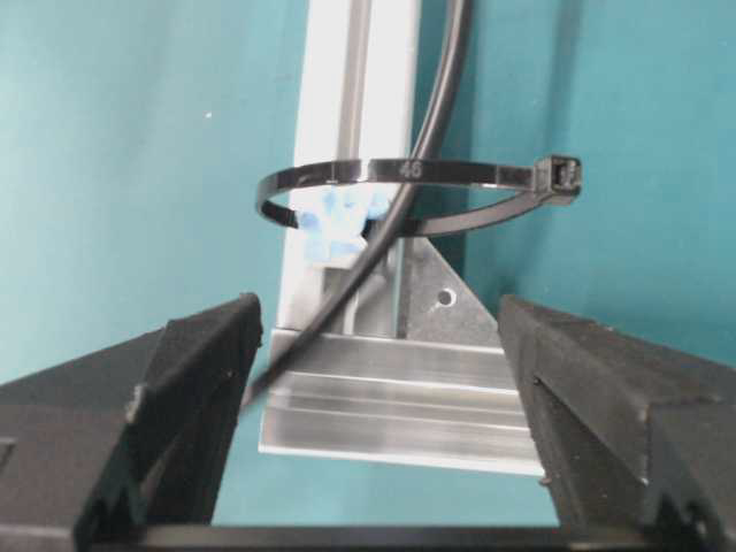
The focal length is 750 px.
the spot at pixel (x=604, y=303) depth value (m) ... 0.216
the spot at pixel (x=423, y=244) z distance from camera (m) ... 0.190
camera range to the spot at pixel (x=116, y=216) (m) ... 0.215
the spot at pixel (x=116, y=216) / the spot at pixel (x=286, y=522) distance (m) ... 0.099
